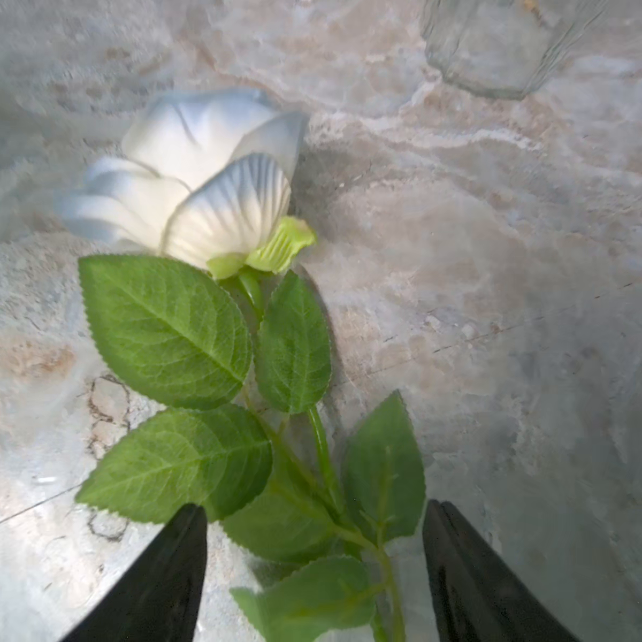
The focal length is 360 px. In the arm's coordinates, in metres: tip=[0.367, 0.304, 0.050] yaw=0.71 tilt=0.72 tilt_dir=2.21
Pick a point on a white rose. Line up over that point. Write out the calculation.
White rose: at (196, 195)
Spot straight below the gripper: (306, 499)
Offset right in the picture ~ -0.037 m
Offset up in the picture ~ 0.087 m
Picture right, in the arm's axes = (cos(yaw), sin(yaw)) = (cos(0.71), sin(0.71)) = (0.758, 0.652)
Picture up, in the arm's axes = (-sin(yaw), cos(yaw)) = (-0.652, 0.758)
Move = offset right * picture right + offset up * picture up = -0.037 * (0.758, 0.652) + 0.087 * (-0.652, 0.758) = (-0.085, 0.042) m
Target = tip + move = (0.367, 0.304) + (-0.085, 0.042) = (0.282, 0.346) m
Length of the move = sqrt((-0.085)**2 + 0.042**2) = 0.095 m
Lined up before the move (within 0.02 m)? 0.095 >= 0.02, so no
